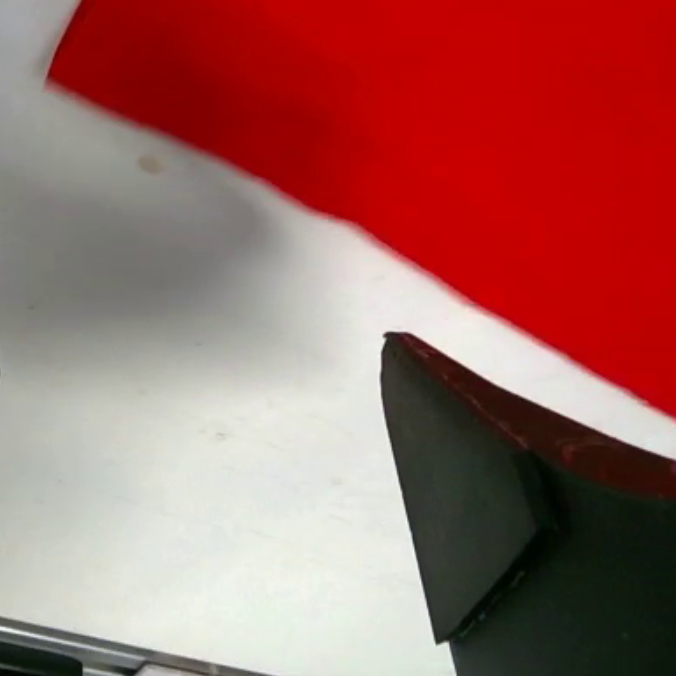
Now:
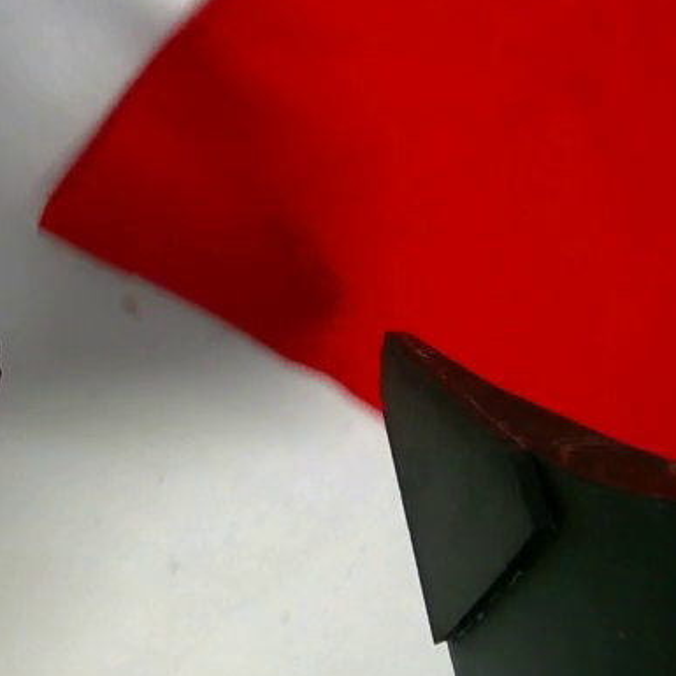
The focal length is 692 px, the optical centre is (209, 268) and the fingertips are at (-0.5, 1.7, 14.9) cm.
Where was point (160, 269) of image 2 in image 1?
[171, 120]
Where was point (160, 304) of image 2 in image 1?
[177, 154]
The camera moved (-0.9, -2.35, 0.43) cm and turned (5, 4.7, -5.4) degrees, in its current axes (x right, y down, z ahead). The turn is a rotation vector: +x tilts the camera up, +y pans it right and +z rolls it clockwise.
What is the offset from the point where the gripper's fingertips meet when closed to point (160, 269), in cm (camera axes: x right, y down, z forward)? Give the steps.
In image 1: (171, 120)
Lens distortion: small
With the camera's turn undone = (171, 120) rotated by (-5, -4.7, 5.4) degrees = (126, 176)
Parallax in y = 176 - 269 = -93 px
Pixels from centre = 176 - 268 = -92 px
Depth = (focal length · move down - pixels from centre · move ahead) / parallax = (692 · (-2.35) - (-92) · 0.43) / (-93) = (-1626.2 - (-39.56)) / (-93) = -1586.64 / (-93) = 17.1 cm
Right of the camera = (x - centre x) · depth / focal length = (160 - 209) · 17.1 / 692 = -1.2 cm
Down from the camera = (y - centre y) · depth / focal length = (269 - 268) · 17.1 / 692 = 0.0 cm
From the fingertips = (right, down, depth) - fingertips = (-1.2, 0.0, 17.1) - (-0.5, 1.7, 14.9) = (-0.7, -1.7, 2.2) cm
Would the fingertips close on that exact spot? no
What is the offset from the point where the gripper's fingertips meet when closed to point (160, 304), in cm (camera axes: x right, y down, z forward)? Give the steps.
In image 1: (177, 154)
Lens distortion: small
With the camera's turn undone = (177, 154) rotated by (-5, -4.7, 5.4) degrees = (128, 210)
Parallax in y = 210 - 304 = -94 px
Pixels from centre = 210 - 268 = -58 px
Depth = (focal length · move down - pixels from centre · move ahead) / parallax = (692 · (-2.35) - (-58) · 0.43) / (-94) = (-1626.2 - (-24.94)) / (-94) = -1601.26 / (-94) = 17.0 cm
Right of the camera = (x - centre x) · depth / focal length = (160 - 209) · 17.0 / 692 = -1.2 cm
Down from the camera = (y - centre y) · depth / focal length = (304 - 268) · 17.0 / 692 = 0.9 cm
From the fingertips = (right, down, depth) - fingertips = (-1.2, 0.9, 17.0) - (-0.5, 1.7, 14.9) = (-0.7, -0.8, 2.1) cm
Would the fingertips close on that exact spot? no
